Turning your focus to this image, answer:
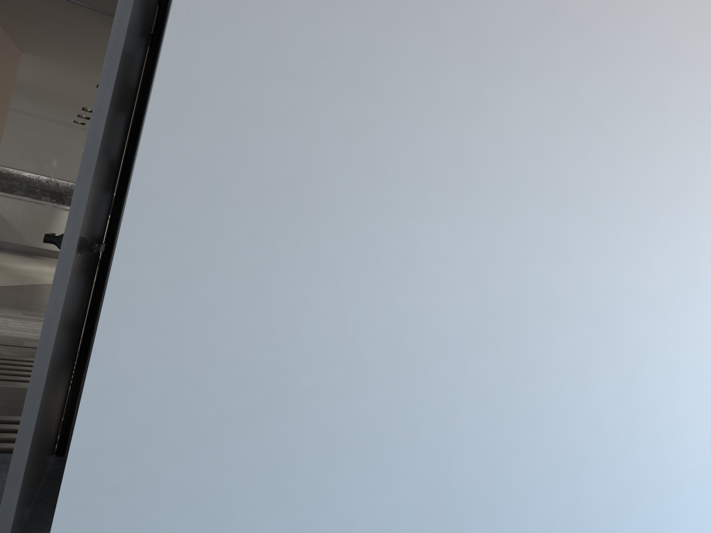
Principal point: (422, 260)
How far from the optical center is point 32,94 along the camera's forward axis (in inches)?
349

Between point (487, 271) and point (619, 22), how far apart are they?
0.87m

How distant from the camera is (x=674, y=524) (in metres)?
2.06

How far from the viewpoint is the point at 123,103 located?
2.19m

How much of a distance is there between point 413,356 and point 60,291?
1070 millimetres

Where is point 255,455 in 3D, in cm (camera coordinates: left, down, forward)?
(40, 47, 147)

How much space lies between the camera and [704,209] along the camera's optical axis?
2.03 m

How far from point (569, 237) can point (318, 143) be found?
790mm

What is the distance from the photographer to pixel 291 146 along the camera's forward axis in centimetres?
146

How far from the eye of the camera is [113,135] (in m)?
2.12

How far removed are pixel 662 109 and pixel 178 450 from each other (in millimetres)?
1691

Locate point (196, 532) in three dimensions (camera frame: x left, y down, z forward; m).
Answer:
(0.53, 0.64, 1.43)

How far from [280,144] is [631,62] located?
1.11m

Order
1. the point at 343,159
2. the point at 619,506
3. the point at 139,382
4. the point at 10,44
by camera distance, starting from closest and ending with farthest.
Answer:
the point at 139,382
the point at 343,159
the point at 619,506
the point at 10,44

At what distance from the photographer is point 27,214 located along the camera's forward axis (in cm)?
1110

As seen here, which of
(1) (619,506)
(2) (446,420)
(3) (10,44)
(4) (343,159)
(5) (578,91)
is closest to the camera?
(4) (343,159)

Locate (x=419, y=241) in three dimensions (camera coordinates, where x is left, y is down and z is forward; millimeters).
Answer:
(10, -51, 1615)

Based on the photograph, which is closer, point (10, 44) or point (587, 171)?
point (587, 171)

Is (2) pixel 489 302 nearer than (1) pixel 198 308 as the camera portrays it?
No

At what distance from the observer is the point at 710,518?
2.13 meters

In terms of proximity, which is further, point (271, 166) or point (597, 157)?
point (597, 157)

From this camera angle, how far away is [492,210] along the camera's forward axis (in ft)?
5.58

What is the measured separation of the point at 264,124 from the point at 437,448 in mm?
962
